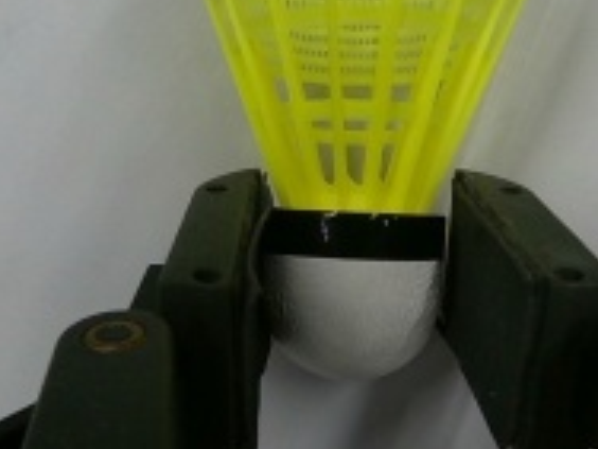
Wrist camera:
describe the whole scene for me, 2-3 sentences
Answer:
A yellow plastic shuttlecock sits with its white rounded base pointing down between two dark gripper jaws. A black band separates the base from the mesh skirt, which runs off the top of the frame. The background is plain and whitish-grey.
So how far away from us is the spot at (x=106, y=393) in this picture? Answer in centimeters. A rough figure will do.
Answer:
about 6 centimeters
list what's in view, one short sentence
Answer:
A yellow shuttlecock with a black band and white rounded base, two dark gripper jaws, and a plain whitish background.
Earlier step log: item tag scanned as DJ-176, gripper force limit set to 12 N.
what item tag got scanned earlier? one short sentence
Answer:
The scanned item tag was DJ-176.
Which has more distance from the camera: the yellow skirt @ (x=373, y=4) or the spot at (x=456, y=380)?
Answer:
the spot at (x=456, y=380)
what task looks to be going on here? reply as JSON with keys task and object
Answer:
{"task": "grasping or holding an object between the gripper jaws", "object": "shuttlecock"}
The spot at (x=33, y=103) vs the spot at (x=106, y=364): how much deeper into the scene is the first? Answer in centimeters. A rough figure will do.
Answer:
about 6 centimeters
